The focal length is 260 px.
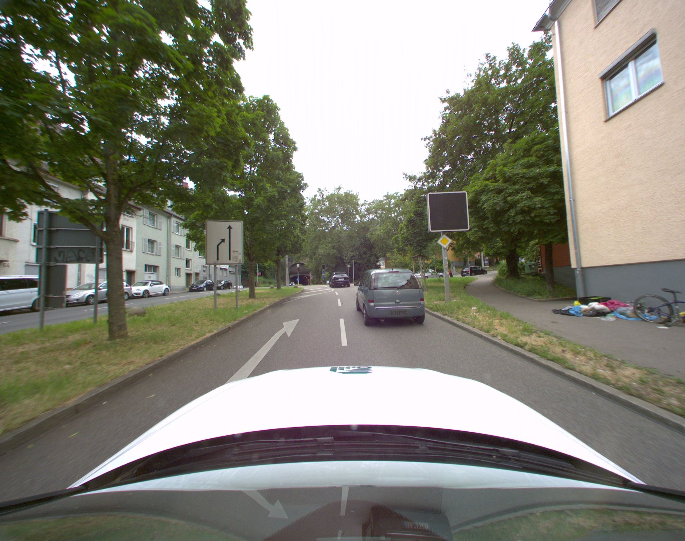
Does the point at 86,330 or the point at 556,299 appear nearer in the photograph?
the point at 86,330

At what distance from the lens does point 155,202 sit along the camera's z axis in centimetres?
746

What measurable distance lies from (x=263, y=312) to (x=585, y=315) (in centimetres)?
996

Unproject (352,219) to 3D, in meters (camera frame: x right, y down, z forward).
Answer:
(1.10, -10.10, 52.73)

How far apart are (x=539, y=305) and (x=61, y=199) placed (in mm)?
12671

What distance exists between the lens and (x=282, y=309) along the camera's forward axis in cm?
1047

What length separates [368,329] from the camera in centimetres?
665

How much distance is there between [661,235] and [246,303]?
1370 centimetres

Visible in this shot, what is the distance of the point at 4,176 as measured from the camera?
13.4 feet

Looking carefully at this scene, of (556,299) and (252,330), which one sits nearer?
(252,330)

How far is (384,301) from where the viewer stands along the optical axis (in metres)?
6.34

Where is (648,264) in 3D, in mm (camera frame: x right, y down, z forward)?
(7312, -114, 6232)

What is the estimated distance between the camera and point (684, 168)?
549 cm

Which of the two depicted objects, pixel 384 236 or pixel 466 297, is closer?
pixel 466 297

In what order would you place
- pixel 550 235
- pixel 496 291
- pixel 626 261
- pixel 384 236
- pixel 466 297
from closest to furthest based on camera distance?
pixel 626 261 → pixel 550 235 → pixel 466 297 → pixel 496 291 → pixel 384 236

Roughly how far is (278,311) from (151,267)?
87.7ft

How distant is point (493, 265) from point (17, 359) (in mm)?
65953

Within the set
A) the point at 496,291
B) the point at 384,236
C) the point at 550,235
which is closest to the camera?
the point at 550,235

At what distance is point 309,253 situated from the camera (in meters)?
61.9

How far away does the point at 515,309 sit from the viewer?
26.9 ft

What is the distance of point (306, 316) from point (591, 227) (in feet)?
30.3

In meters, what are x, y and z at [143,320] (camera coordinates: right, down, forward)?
(-5.99, 1.50, 7.53)

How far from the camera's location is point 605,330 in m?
5.32
